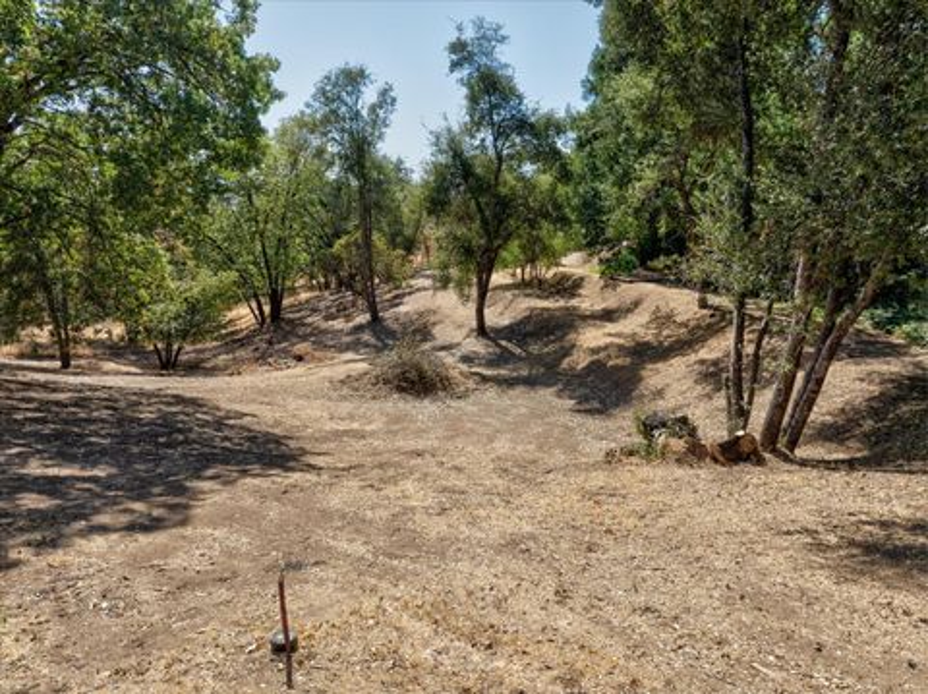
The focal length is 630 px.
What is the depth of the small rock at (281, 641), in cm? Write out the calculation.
Endpoints: (269, 642), (298, 642)
Real size ≈ 23.0 cm
Size in the image = 298 − 269 = 29 px
Distance = focal length × real size / size in the image = 630 × 23.0 / 29 = 499.7 cm
